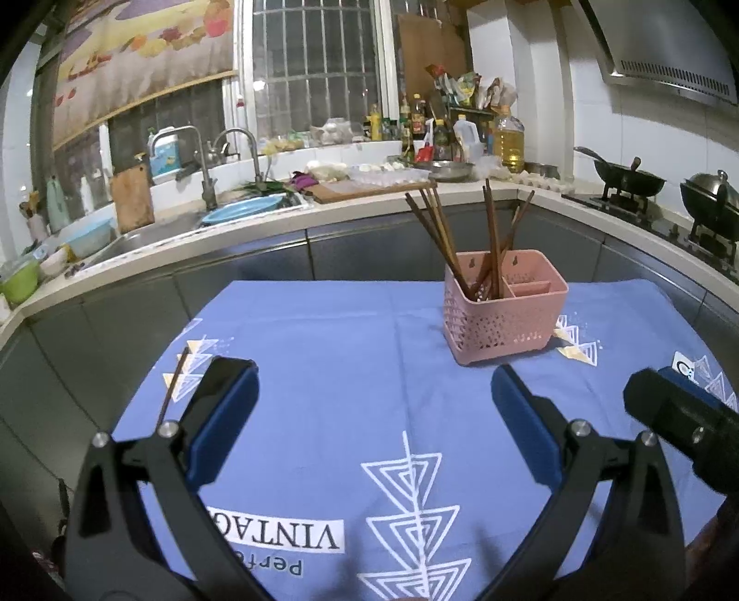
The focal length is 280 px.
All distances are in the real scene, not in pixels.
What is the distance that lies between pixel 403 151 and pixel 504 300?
1.095m

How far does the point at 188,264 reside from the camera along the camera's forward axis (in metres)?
0.618

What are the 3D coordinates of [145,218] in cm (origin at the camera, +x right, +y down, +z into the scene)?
(-94.8, -30.7, 86.6)

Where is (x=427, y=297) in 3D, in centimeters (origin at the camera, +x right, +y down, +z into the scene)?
(9.4, 0.9, 50.7)

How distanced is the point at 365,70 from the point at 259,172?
84.6cm

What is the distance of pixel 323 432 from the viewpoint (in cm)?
28.5

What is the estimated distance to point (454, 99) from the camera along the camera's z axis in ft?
3.328

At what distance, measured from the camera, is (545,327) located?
1.126ft

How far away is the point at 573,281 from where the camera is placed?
76.0 centimetres

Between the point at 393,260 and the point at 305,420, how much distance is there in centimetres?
59.9

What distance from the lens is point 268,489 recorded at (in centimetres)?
22.3

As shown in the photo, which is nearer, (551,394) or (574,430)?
(574,430)

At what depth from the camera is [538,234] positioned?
0.858 metres

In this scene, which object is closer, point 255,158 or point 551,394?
point 551,394

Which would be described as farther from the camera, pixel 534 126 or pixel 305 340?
pixel 534 126

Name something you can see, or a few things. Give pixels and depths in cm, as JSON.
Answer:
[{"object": "pink perforated utensil basket", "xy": [503, 304], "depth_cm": 30.9}, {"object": "cutting board", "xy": [369, 190], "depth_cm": 77.9}, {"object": "sink", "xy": [152, 230], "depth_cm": 80.6}, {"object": "blue tablecloth", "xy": [347, 369], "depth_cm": 36.6}]

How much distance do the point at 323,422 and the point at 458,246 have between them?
2.471 ft

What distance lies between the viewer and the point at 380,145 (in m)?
1.160
